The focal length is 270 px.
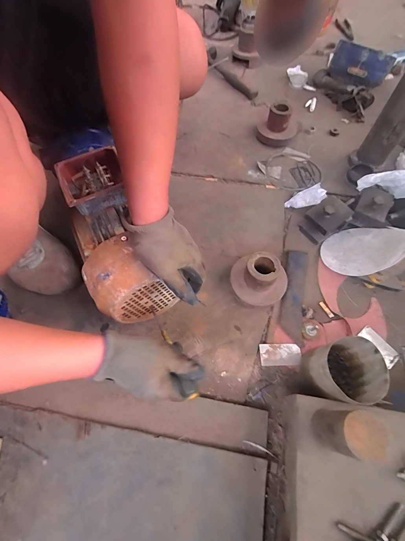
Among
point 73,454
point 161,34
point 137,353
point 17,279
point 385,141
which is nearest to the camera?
point 161,34

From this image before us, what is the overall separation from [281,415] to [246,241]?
367 millimetres

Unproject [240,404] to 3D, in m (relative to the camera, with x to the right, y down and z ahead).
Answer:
(0.067, 0.238, 0.476)

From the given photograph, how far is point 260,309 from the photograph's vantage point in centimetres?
55.5

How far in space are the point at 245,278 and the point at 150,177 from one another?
0.300m

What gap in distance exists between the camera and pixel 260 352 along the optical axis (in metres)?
0.515

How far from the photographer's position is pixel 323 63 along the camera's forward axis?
1078 millimetres

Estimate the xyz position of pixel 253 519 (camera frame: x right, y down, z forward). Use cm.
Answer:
(7.6, 36.8, 39.6)

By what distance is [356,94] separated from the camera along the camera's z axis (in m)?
0.868

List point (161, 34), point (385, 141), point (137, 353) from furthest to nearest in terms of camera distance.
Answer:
point (385, 141), point (137, 353), point (161, 34)

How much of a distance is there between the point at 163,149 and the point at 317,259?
1.431 feet

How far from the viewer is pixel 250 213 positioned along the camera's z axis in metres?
0.677

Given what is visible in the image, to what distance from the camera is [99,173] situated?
453mm

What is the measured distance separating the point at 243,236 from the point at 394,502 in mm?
506

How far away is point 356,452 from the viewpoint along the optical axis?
0.293 meters

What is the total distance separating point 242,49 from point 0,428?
4.383ft

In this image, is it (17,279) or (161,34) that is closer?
(161,34)

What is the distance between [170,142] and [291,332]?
16.08 inches

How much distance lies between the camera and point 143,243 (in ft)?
1.219

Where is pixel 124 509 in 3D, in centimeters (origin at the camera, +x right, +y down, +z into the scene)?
(-11.5, 35.3, 39.6)

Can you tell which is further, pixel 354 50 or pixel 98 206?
pixel 354 50

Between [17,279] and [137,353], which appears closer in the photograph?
[137,353]

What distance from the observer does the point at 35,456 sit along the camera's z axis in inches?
16.88
